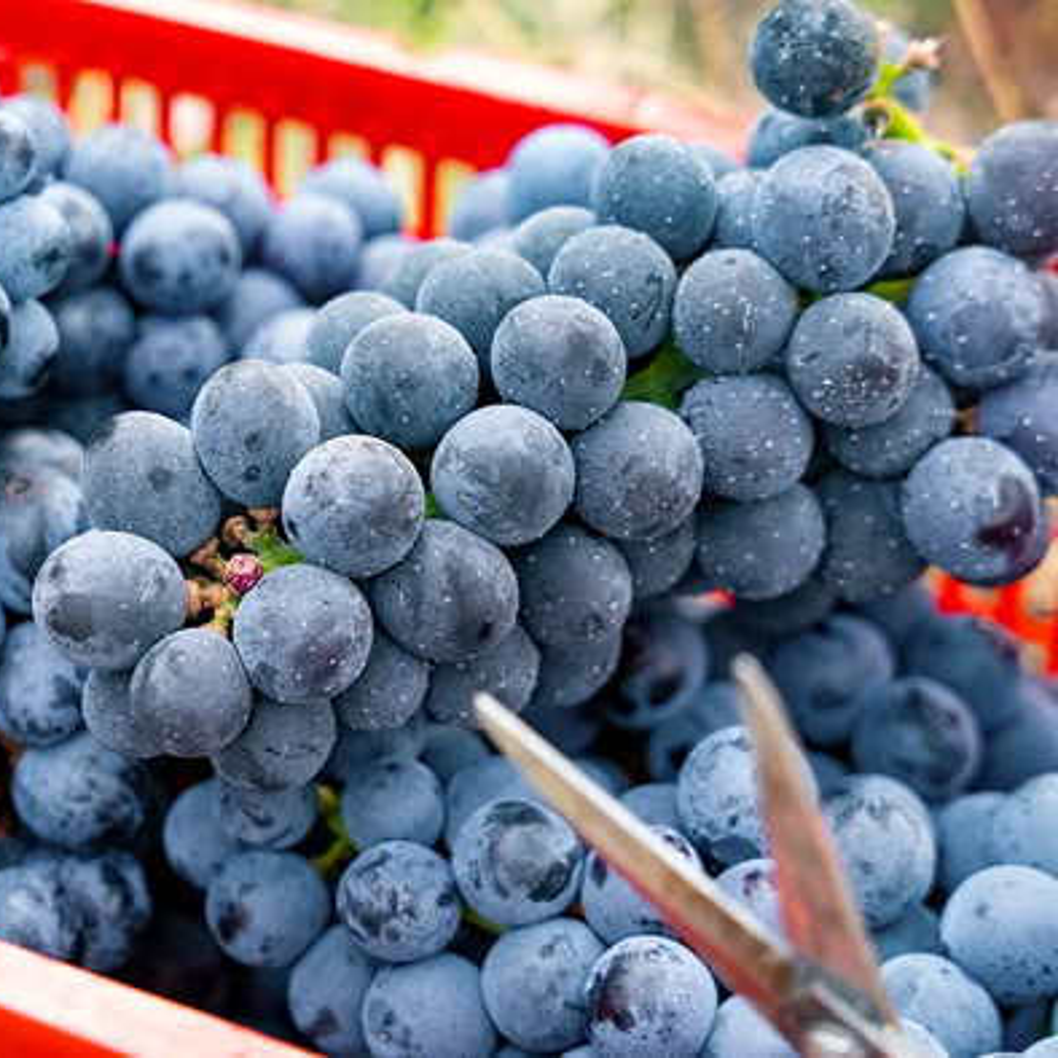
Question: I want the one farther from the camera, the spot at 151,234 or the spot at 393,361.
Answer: The spot at 151,234

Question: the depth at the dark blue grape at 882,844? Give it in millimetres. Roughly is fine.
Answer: About 274 mm

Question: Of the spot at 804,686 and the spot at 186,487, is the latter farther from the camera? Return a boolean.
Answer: False

